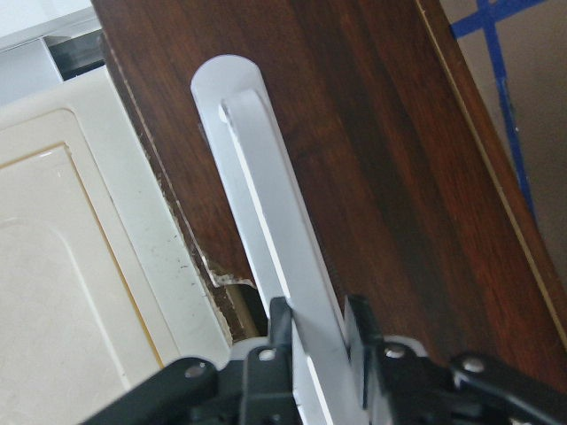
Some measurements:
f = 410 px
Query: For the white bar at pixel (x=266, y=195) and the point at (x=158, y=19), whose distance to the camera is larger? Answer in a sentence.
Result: The point at (x=158, y=19), it's more distant.
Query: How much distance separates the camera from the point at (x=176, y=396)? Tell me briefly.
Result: Estimated at 0.094 meters.
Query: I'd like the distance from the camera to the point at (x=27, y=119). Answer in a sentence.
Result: I'd say 0.239 meters.
